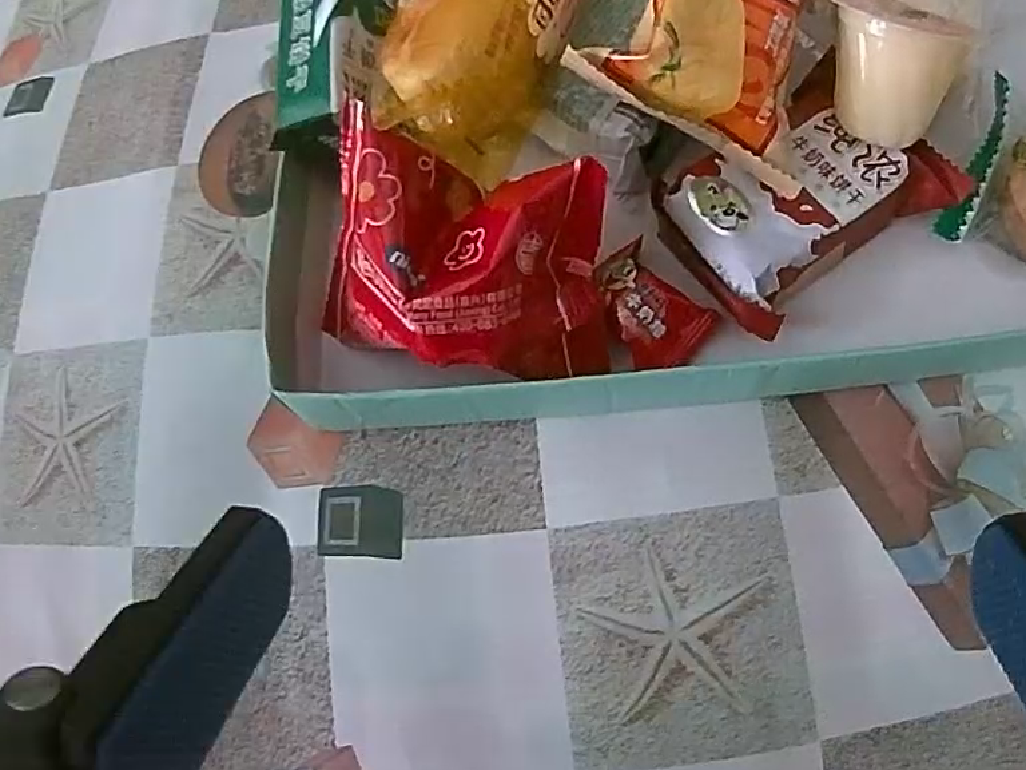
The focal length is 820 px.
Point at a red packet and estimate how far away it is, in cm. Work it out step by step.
Position in the image: (464, 262)
Edge pixels: (338, 230), (598, 254)
Size in the image = sqrt((598 - 338)^2 + (254 - 230)^2) = 261 px
Actual size ≈ 6.3 cm
Distance from the camera = focal length * actual size / size in the image = 820 * 6.3 / 261 = 19.8 cm
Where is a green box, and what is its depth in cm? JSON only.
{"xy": [310, 42], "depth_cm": 22.4}
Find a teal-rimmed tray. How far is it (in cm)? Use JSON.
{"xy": [744, 385], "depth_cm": 20.9}
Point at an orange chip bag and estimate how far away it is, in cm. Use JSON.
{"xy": [718, 2], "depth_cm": 19.9}
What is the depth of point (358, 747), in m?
0.18
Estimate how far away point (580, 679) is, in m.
0.19
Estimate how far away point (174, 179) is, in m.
0.26
